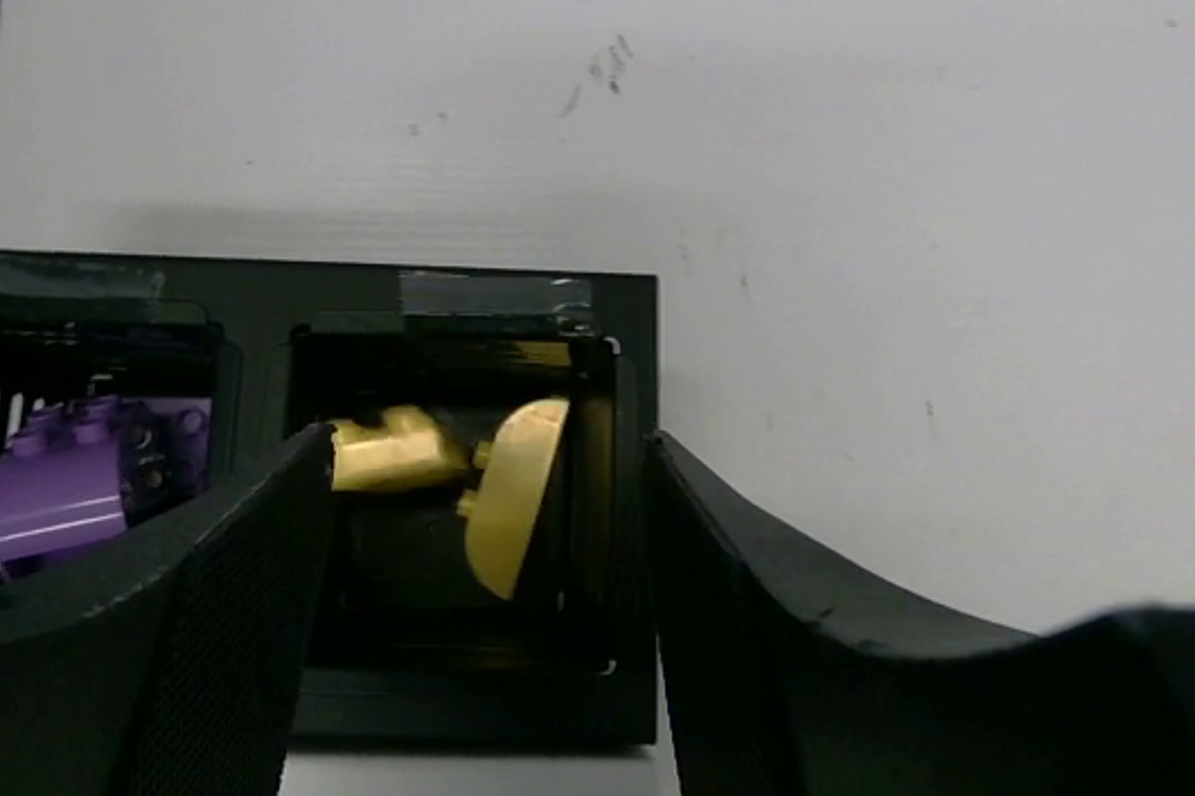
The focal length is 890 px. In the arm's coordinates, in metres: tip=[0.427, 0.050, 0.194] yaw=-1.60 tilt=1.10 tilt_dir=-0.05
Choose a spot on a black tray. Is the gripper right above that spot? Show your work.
Black tray: at (255, 276)
Going straight down, the gripper lands at: (488, 481)
Error right in the image ≈ -0.055 m
Error up in the image ≈ 0.043 m
Image right, in the arm's axes = (cos(yaw), sin(yaw)) = (cos(-1.60), sin(-1.60)) = (-0.029, -1.000)
Image up, in the arm's axes = (-sin(yaw), cos(yaw)) = (1.000, -0.029)
Move = error right × image right + error up × image up = -0.055 × (-0.029, -1.000) + 0.043 × (1.000, -0.029) = (0.045, 0.054) m
Target = tip + move = (0.427, 0.050) + (0.045, 0.054) = (0.472, 0.104) m
Distance to move = √(0.045² + 0.054²) = 0.070 m
Lined up (within 0.02 m)? 0.070 ≥ 0.02, so no
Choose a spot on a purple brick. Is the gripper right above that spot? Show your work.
Purple brick: at (84, 481)
Going straight down, the gripper lands at: (488, 481)
Error right in the image ≈ -0.103 m
Error up in the image ≈ -0.004 m
Image right, in the arm's axes = (cos(yaw), sin(yaw)) = (cos(-1.60), sin(-1.60)) = (-0.029, -1.000)
Image up, in the arm's axes = (-sin(yaw), cos(yaw)) = (1.000, -0.029)
Move = error right × image right + error up × image up = -0.103 × (-0.029, -1.000) + (-0.004) × (1.000, -0.029) = (-0.001, 0.103) m
Target = tip + move = (0.427, 0.050) + (-0.001, 0.103) = (0.426, 0.153) m
Distance to move = √((-0.001)² + 0.103²) = 0.103 m
Lined up (within 0.02 m)? 0.103 ≥ 0.02, so no
